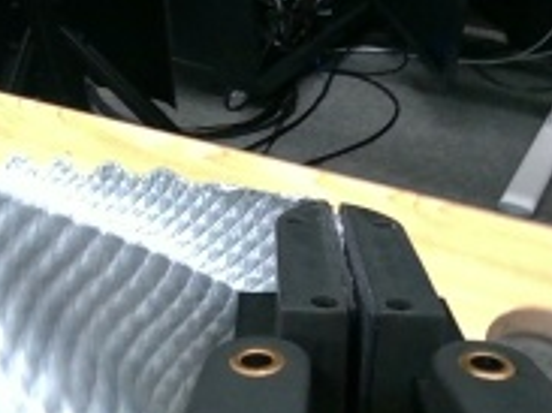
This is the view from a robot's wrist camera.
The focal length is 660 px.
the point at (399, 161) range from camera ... 4.9 feet.
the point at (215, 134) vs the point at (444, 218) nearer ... The point at (444, 218).
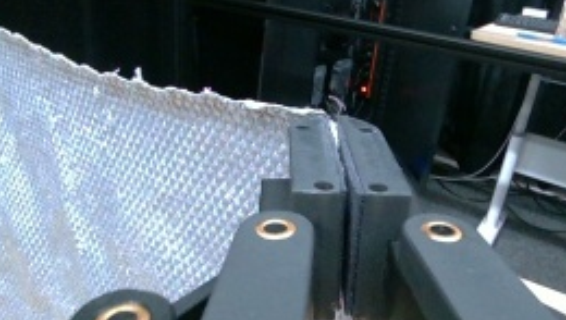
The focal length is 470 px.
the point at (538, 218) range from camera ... 5.8 feet.
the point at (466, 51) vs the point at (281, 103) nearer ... The point at (466, 51).
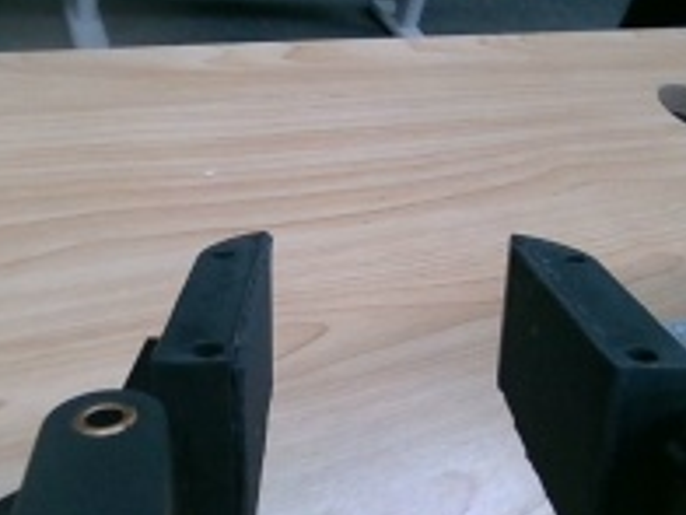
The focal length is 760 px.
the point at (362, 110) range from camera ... 1.1 feet.
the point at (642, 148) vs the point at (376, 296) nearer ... The point at (376, 296).
